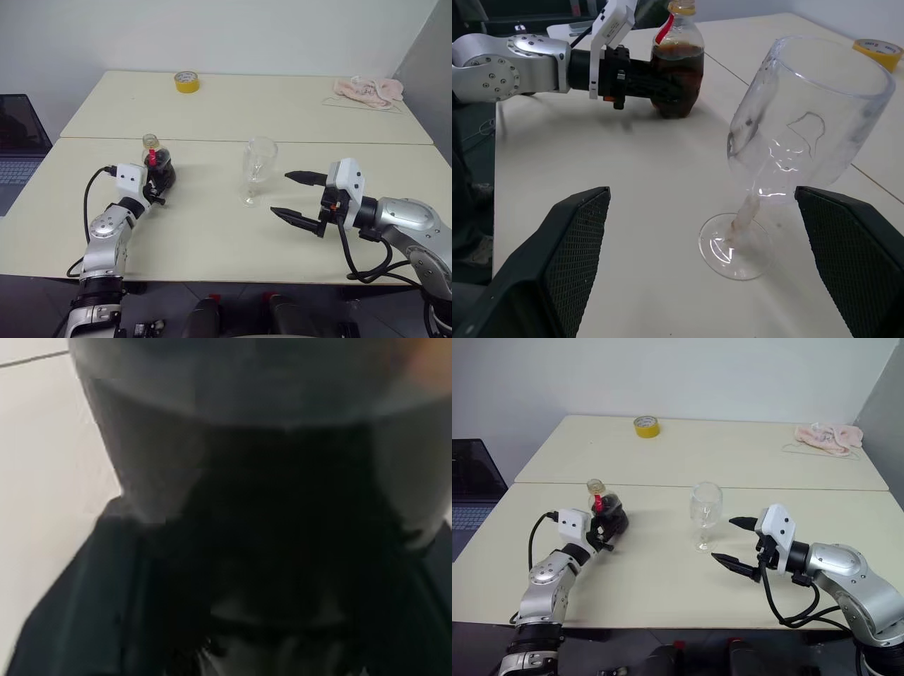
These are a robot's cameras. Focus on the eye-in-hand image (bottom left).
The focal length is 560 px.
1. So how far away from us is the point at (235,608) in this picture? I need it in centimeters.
7.2 centimeters
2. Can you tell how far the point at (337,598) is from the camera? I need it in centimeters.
7.2 centimeters
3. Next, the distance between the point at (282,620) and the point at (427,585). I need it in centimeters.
1.8 centimeters
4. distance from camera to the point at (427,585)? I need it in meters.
0.069 meters
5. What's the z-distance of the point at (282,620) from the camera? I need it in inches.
2.9 inches
